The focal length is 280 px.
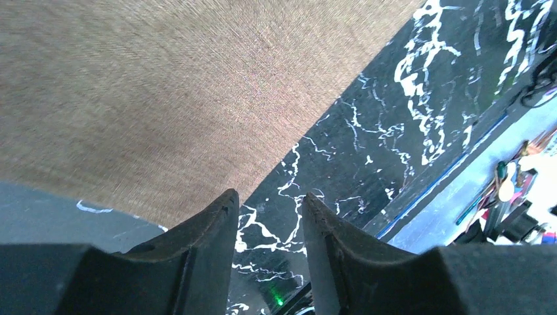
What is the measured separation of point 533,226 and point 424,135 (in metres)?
0.954

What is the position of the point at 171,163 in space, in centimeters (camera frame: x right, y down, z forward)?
(-6.4, 0.2, 17.8)

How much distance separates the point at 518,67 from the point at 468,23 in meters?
0.179

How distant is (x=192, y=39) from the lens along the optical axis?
5.63 inches

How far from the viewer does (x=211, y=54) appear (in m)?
0.152

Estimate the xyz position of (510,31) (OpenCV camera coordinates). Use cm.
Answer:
(25.5, -13.9, 30.2)

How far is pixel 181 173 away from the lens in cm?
18.7

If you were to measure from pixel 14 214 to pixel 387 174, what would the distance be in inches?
13.33

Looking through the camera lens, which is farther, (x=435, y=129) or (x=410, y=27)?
(x=435, y=129)

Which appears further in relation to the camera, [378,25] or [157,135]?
[378,25]

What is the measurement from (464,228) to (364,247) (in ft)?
3.008

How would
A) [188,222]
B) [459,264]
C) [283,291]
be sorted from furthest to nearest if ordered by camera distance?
[283,291]
[188,222]
[459,264]

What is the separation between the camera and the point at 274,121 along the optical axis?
0.665 feet

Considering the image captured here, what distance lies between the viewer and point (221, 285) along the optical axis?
4.06 inches

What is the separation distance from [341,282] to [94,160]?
0.476 ft

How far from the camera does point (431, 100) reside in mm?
299

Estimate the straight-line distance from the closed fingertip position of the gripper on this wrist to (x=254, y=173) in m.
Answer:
0.075

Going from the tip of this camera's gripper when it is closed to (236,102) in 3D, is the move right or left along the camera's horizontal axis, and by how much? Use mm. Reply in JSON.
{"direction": "left", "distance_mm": 20}

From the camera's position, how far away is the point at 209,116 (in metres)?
0.174

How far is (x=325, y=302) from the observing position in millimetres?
85

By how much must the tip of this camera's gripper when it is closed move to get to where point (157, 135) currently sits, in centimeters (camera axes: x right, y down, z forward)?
(-6.4, -3.2, 1.4)

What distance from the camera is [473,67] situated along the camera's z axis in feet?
1.010

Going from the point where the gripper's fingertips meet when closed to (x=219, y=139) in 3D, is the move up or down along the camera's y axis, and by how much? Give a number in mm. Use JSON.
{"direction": "up", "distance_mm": 31}

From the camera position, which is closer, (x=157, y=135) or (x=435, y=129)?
(x=157, y=135)

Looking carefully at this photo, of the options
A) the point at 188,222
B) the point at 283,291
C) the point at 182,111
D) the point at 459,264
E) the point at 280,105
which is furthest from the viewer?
the point at 283,291

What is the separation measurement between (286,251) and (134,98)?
0.243m

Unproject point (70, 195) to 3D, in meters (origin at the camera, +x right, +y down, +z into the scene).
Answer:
(-0.113, 0.020, 0.156)
